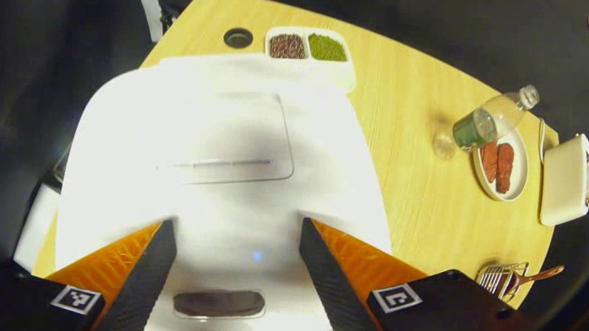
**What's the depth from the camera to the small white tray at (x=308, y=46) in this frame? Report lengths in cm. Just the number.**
45.9

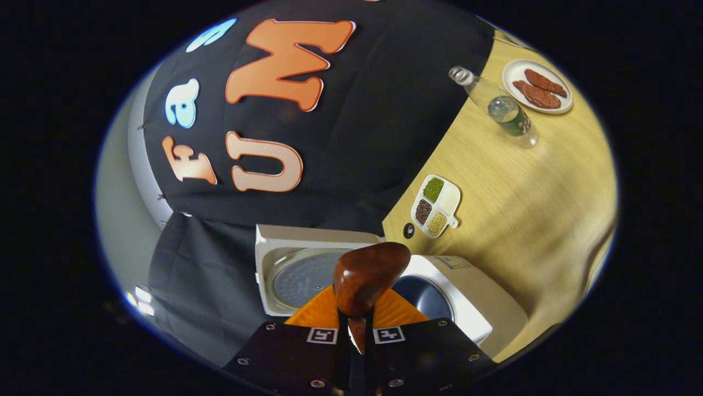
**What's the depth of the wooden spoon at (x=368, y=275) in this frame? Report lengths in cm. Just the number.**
7.6

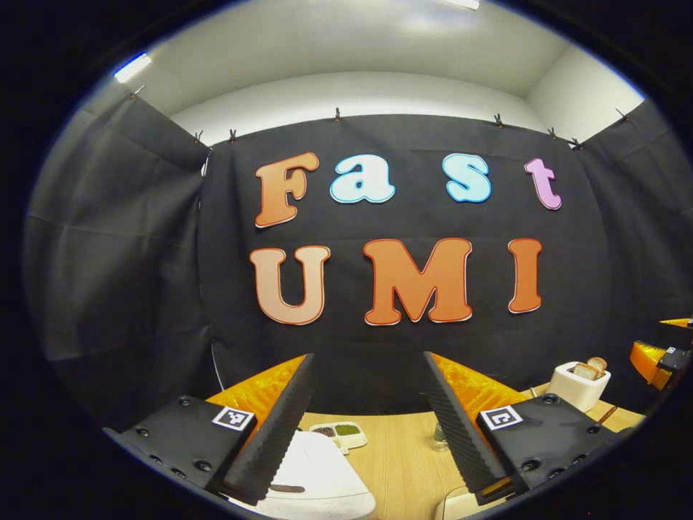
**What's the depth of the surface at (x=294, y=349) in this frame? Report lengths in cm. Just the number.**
78.3

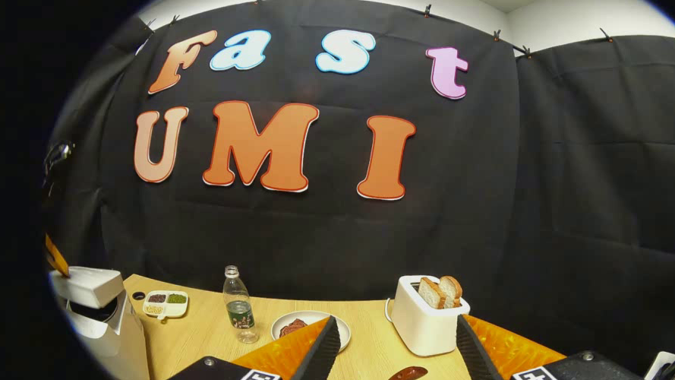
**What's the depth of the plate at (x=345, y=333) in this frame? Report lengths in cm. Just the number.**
51.5

